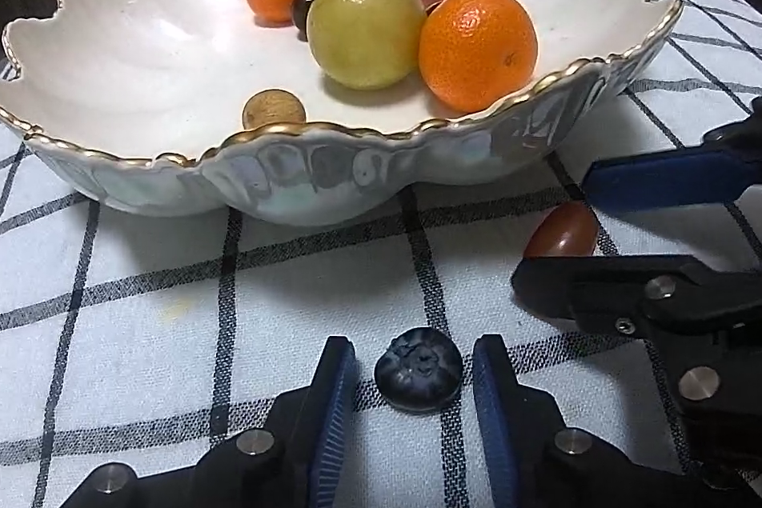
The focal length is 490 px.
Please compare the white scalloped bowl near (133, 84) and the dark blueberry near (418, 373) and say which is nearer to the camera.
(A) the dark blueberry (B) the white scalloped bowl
A
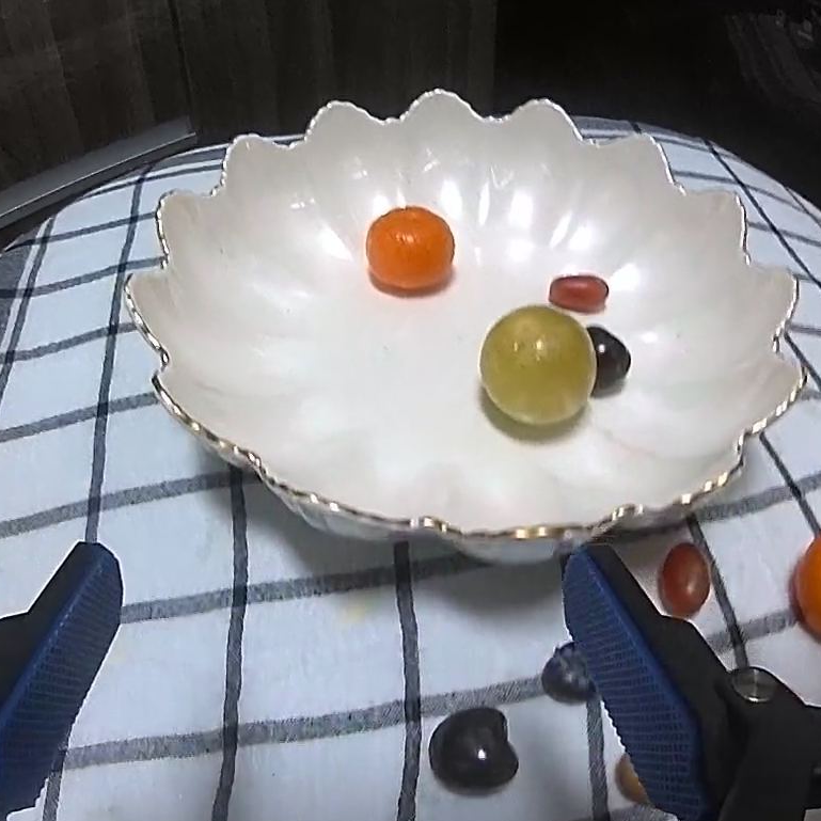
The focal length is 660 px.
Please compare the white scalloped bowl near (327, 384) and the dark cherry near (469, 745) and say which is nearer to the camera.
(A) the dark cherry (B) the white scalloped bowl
A
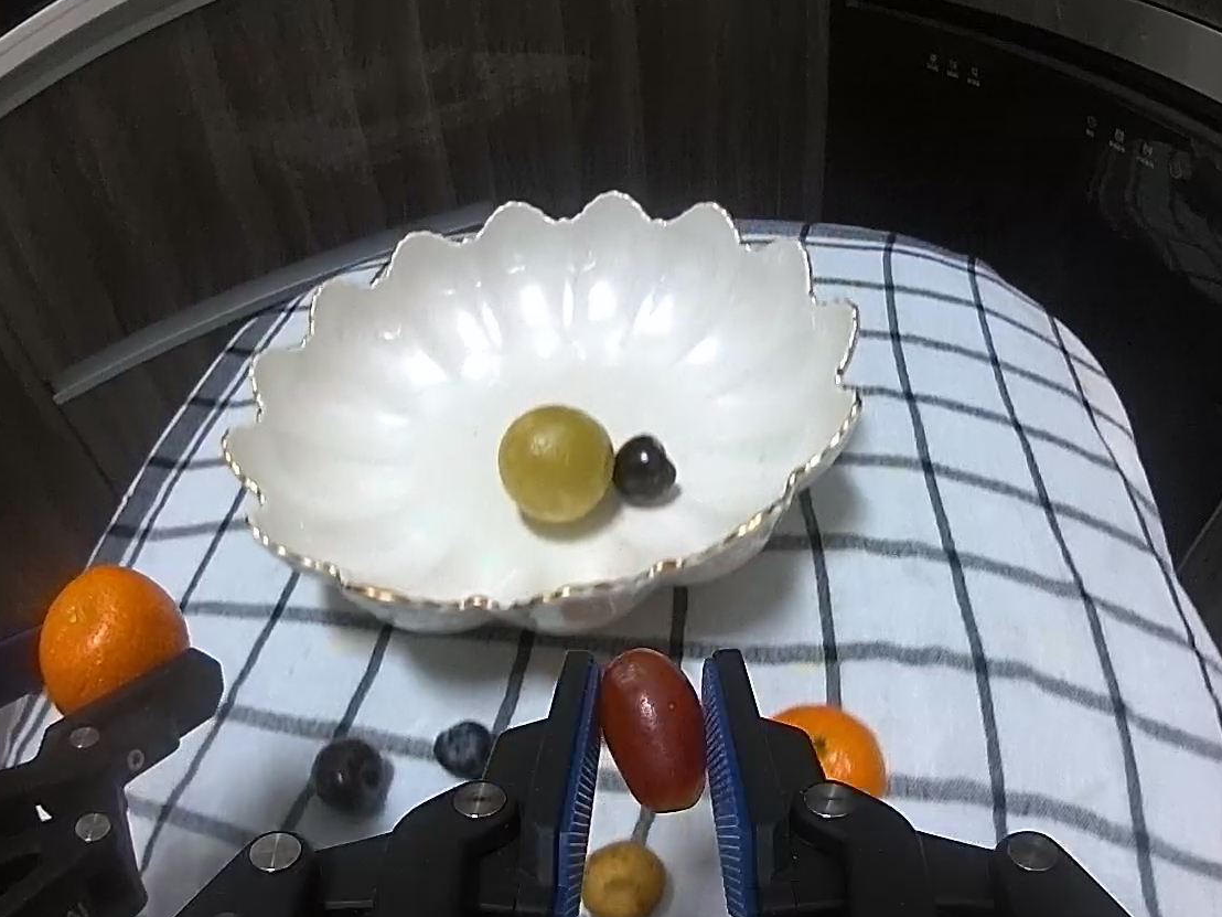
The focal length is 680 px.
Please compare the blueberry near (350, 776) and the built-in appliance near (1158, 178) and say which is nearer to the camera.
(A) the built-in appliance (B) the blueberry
B
